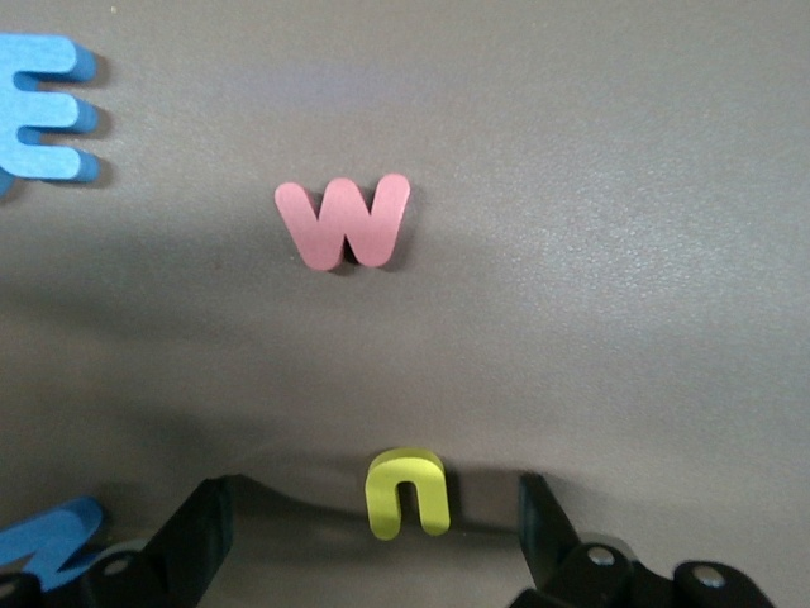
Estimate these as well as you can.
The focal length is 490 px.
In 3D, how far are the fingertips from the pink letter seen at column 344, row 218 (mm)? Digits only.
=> 90
